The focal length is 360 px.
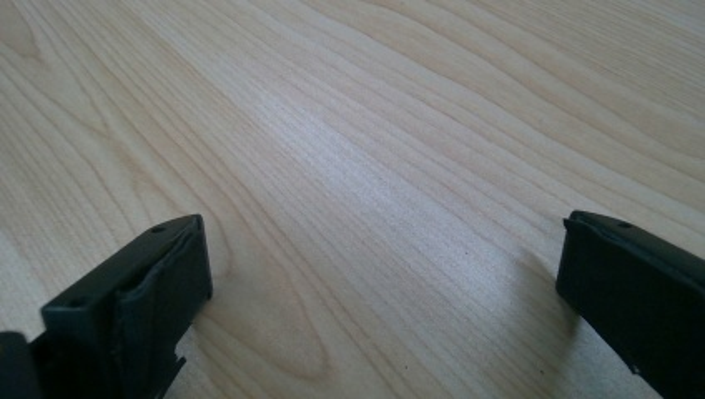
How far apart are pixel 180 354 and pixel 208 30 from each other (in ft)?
0.390

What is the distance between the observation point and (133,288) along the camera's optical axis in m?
0.057

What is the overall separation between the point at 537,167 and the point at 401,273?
5.7cm

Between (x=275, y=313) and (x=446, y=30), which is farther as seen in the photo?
(x=446, y=30)

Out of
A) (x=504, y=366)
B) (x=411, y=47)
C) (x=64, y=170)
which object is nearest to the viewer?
(x=504, y=366)

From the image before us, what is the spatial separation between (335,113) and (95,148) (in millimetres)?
80

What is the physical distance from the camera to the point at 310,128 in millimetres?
122

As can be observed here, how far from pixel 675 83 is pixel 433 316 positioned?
0.125m

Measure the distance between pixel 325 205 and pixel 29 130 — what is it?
0.343ft

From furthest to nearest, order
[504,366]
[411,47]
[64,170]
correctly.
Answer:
[411,47] > [64,170] > [504,366]

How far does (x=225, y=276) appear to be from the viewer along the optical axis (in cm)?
10.0

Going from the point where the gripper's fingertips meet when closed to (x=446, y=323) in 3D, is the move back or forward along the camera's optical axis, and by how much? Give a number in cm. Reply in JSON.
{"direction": "back", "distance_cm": 1.8}

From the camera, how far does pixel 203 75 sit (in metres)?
0.132

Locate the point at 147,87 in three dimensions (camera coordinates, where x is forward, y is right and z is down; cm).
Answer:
(13.0, -7.4, -4.0)

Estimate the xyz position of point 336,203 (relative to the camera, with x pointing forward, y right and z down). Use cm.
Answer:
(10.9, -0.5, 0.1)

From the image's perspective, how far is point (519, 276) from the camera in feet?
0.327

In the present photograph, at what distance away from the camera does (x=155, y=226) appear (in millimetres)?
77

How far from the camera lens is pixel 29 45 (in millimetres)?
139

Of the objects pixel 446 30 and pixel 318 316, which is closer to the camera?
pixel 318 316

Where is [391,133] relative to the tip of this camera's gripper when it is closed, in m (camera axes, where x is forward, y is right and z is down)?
(0.008, 0.004, -0.028)

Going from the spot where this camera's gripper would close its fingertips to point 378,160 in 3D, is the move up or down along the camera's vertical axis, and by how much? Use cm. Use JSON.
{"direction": "up", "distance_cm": 1.9}

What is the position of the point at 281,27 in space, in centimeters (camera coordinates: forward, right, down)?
(14.4, -2.8, -6.8)

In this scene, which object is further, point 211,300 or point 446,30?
point 446,30

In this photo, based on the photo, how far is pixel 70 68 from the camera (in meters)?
0.133

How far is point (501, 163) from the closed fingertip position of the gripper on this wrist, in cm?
4.3

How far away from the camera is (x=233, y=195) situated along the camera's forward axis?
111 millimetres
